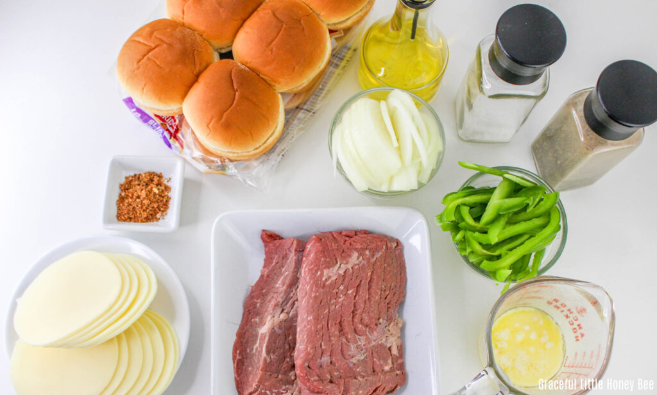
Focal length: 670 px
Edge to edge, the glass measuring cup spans 0.109 meters.
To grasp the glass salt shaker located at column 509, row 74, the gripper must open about 0.072 meters.
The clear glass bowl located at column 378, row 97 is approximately 0.110 meters in width.
